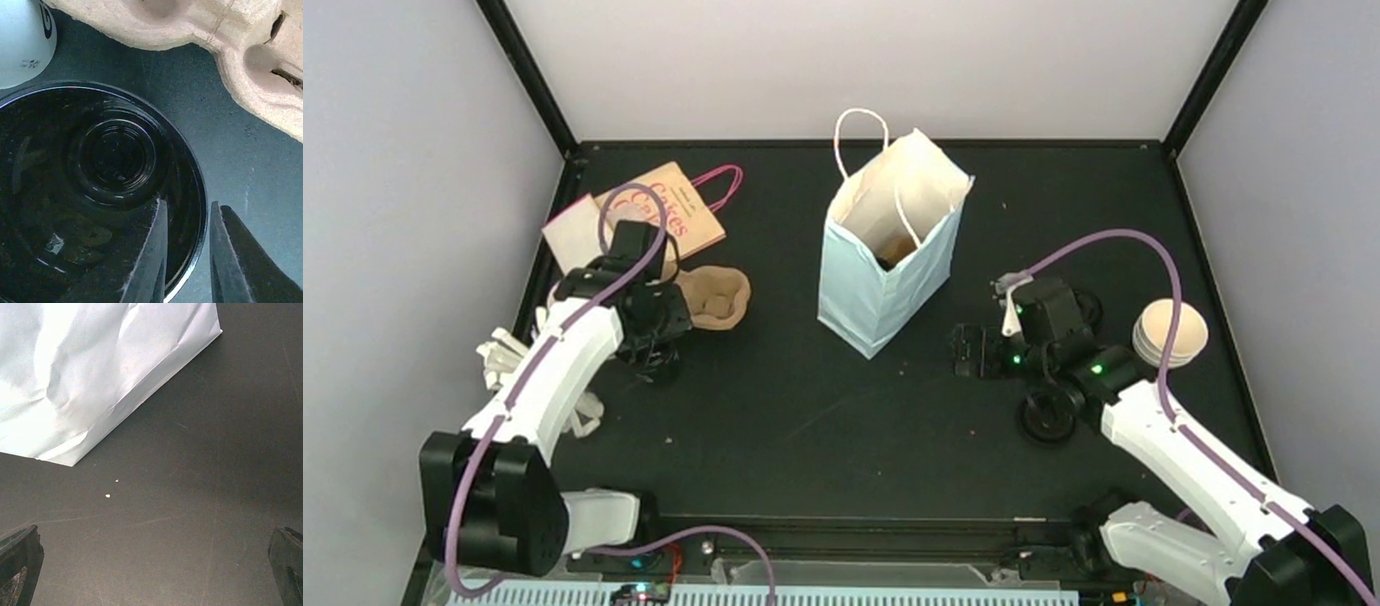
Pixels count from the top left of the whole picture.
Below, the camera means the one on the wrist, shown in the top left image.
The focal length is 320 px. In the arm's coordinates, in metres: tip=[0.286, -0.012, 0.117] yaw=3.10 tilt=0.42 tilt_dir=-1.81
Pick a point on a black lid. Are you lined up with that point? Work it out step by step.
Black lid: at (65, 191)
Where the gripper would land: (175, 157)
Error right in the picture ≈ -0.055 m
Error up in the picture ≈ -0.007 m
Picture right, in the arm's axes = (cos(yaw), sin(yaw)) = (cos(3.10), sin(3.10)) = (-0.999, 0.042)
Picture up, in the arm's axes = (-sin(yaw), cos(yaw)) = (-0.042, -0.999)
Move = error right * picture right + error up * picture up = -0.055 * (-0.999, 0.042) + (-0.007) * (-0.042, -0.999) = (0.055, 0.005) m
New position = tip + move = (0.286, -0.012) + (0.055, 0.005) = (0.341, -0.007) m
Distance to move = sqrt(0.055^2 + 0.005^2) = 0.055 m
Lined up (within 0.02 m)? 0.055 >= 0.02, so no
